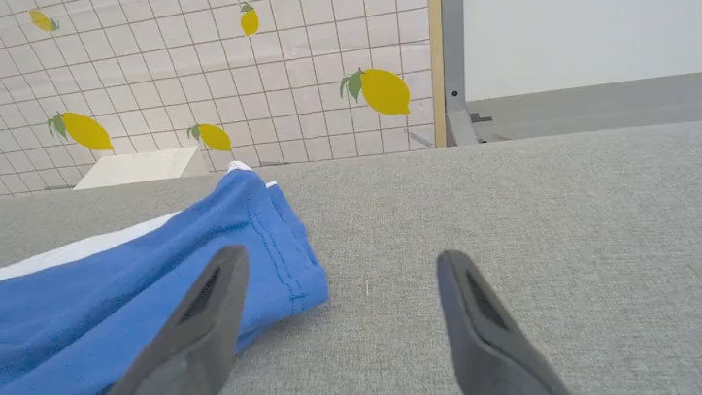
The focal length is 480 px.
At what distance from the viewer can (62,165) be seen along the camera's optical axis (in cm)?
96.9

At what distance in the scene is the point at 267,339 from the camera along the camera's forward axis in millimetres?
226

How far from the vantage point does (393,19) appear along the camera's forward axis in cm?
76.4

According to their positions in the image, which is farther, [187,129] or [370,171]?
[187,129]

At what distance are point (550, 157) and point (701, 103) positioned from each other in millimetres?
887

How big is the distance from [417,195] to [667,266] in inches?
5.42

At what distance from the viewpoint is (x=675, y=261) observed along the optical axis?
233 mm

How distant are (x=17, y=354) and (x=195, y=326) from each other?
0.175 meters

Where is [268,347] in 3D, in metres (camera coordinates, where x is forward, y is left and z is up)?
(0.222, 0.038, -0.071)

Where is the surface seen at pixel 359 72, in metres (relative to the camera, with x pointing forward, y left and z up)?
(0.817, -0.015, 0.210)

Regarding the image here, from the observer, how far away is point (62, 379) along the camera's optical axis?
0.608 feet

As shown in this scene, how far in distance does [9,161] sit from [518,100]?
1.074m

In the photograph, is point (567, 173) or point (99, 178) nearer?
point (567, 173)

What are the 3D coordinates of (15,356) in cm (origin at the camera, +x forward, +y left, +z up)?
(19.9, 14.8, -7.0)

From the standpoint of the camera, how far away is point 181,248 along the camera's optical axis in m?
0.251

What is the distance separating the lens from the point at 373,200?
31.3 cm

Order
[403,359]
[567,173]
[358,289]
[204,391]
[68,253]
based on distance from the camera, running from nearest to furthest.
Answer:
[204,391]
[403,359]
[358,289]
[68,253]
[567,173]

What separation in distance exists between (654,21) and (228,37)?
0.772 metres

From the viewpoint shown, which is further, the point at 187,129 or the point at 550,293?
the point at 187,129

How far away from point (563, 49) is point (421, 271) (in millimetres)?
857

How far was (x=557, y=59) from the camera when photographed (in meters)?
0.964

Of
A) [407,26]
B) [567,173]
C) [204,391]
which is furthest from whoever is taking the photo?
[407,26]

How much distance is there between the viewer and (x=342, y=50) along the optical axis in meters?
0.797
